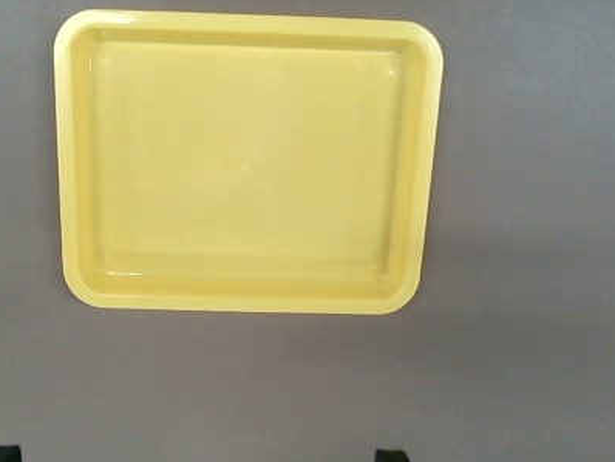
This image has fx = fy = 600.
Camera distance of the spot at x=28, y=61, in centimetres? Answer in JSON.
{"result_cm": 51.6}
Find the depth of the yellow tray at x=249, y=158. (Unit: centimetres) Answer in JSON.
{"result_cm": 55.8}
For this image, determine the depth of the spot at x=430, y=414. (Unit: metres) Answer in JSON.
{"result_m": 0.637}
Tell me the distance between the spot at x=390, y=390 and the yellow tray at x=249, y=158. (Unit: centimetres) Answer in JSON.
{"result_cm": 27.9}
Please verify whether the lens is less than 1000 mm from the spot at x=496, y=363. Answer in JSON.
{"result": true}
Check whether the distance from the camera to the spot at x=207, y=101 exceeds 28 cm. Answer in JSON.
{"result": true}
